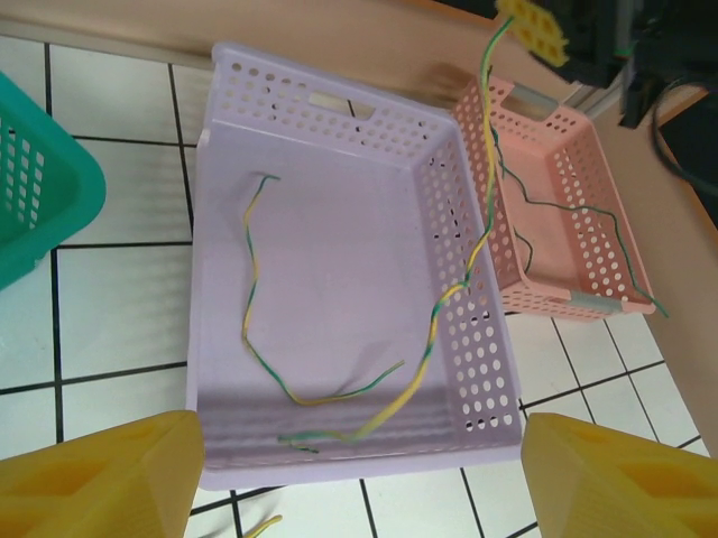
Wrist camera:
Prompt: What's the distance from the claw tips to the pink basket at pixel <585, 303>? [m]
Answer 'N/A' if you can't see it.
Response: 0.417 m

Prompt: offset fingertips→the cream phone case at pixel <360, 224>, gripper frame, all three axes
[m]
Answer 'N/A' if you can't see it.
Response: N/A

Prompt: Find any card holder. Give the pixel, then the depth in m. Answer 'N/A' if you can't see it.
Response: N/A

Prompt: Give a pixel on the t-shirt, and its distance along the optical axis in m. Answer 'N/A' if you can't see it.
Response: N/A

